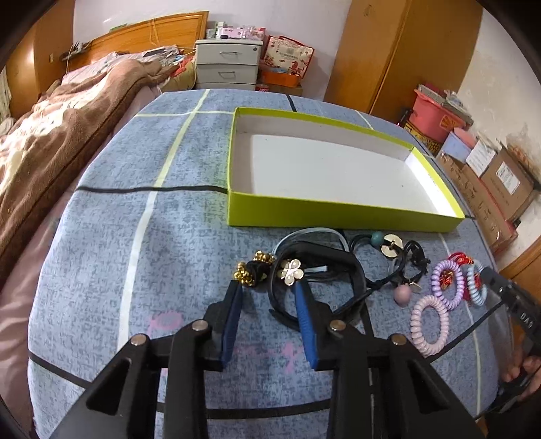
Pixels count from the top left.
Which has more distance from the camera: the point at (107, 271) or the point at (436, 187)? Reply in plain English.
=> It would be the point at (436, 187).
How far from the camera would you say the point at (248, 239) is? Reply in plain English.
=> Approximately 14.6 centimetres.
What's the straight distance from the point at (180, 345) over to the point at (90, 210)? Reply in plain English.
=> My estimate is 15.3 centimetres.
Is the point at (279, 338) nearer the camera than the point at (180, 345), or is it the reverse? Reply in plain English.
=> Going with the point at (180, 345).
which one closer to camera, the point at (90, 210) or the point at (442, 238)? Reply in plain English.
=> The closer one is the point at (90, 210).
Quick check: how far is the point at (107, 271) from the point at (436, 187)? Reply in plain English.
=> I get 37.7 centimetres.
